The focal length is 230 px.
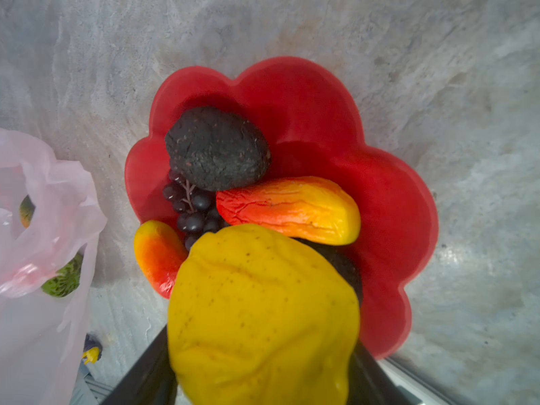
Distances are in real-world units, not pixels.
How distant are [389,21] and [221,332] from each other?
0.609 feet

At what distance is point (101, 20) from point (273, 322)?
0.307 m

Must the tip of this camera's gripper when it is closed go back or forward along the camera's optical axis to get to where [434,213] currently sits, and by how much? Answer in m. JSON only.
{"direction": "forward", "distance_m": 0.035}

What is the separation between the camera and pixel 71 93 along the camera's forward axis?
0.268 metres

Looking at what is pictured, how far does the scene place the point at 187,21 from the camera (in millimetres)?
189

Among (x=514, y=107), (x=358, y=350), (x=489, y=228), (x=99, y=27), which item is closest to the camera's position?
(x=358, y=350)

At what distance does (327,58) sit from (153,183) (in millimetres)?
183

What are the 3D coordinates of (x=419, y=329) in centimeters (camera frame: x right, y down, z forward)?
(13.1, 10.5, 21.0)

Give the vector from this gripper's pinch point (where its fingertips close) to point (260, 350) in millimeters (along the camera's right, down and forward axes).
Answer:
(5, -13, -32)

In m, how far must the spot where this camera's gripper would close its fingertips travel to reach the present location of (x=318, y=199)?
0.089

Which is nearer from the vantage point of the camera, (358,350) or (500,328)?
(358,350)

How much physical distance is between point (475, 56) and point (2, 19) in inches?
19.64

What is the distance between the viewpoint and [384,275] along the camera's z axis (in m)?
0.160

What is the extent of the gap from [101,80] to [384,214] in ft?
1.021

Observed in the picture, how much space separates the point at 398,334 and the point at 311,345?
131 millimetres

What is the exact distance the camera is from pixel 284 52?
6.79 inches

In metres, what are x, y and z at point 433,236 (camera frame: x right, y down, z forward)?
(0.090, 0.018, 0.132)

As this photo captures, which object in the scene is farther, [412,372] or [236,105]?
[412,372]

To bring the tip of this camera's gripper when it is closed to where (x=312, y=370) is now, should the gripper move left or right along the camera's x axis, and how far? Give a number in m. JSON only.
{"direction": "right", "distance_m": 0.020}

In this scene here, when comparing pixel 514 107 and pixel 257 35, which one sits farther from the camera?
pixel 257 35

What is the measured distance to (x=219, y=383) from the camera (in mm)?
61

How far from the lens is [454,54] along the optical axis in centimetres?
14.3

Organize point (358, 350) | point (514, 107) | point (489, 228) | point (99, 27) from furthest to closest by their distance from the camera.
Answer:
point (99, 27), point (489, 228), point (514, 107), point (358, 350)

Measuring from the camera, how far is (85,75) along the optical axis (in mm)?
250

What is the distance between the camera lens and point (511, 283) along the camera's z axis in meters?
0.173

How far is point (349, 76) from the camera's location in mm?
164

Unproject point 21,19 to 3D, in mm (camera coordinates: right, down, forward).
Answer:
(-302, -210, 255)
